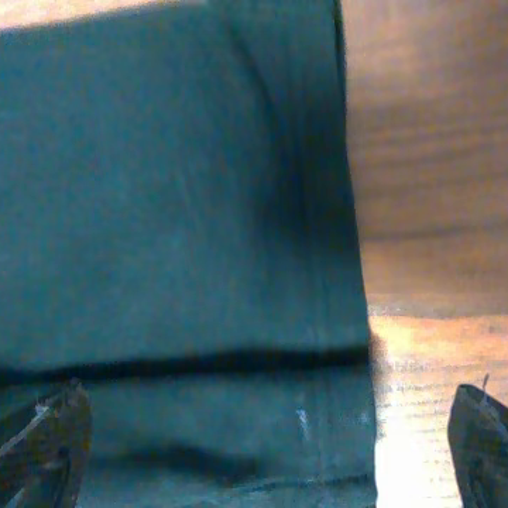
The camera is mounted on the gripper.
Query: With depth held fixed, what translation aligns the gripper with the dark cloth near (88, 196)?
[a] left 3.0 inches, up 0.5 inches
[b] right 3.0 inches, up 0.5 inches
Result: [a]
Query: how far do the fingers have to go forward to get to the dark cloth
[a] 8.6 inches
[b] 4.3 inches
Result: [b]
